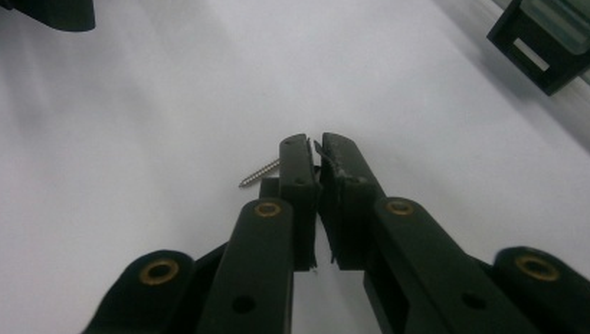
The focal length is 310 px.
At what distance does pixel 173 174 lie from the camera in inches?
4.90

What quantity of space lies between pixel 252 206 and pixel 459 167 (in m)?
0.067

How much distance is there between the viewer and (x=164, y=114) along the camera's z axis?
0.133 m

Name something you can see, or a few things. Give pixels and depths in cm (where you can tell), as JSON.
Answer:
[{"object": "screw", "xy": [259, 173]}, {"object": "box", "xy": [541, 53], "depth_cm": 8.7}]

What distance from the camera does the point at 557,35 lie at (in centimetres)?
8.0

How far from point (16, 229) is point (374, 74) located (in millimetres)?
169

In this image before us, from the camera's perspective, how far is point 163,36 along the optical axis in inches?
5.66

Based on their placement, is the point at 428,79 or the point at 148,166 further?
the point at 148,166

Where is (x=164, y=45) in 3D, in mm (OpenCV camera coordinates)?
(-60, -56, 142)

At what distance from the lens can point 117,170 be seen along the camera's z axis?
0.132 meters

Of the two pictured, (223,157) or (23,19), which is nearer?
(223,157)

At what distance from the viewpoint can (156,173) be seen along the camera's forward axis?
0.416 feet

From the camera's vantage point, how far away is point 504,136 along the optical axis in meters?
0.097

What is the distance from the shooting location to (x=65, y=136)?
14.5 centimetres

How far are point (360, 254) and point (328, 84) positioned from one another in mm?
65

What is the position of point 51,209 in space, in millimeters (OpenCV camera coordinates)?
(-108, 19, 137)

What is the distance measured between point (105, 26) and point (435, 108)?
0.160 metres

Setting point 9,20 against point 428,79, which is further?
point 9,20
